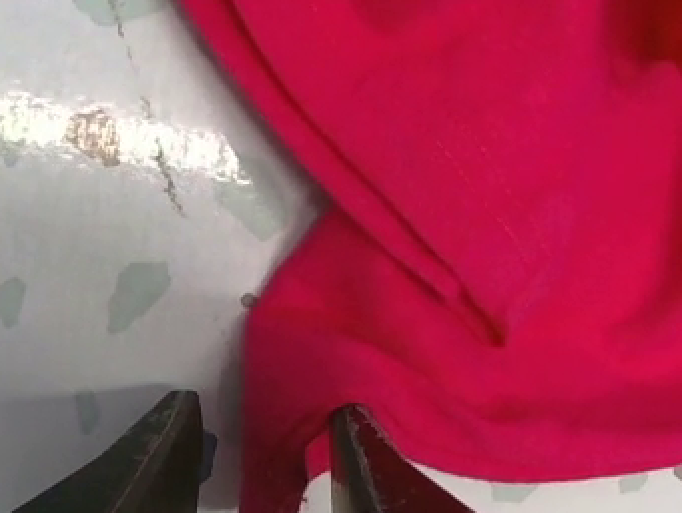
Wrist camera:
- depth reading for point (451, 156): 15 cm
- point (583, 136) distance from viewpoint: 18 cm
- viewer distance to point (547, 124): 16 cm
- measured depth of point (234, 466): 16 cm
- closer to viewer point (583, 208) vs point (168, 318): point (168, 318)
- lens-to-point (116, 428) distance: 14 cm
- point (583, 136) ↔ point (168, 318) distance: 10 cm
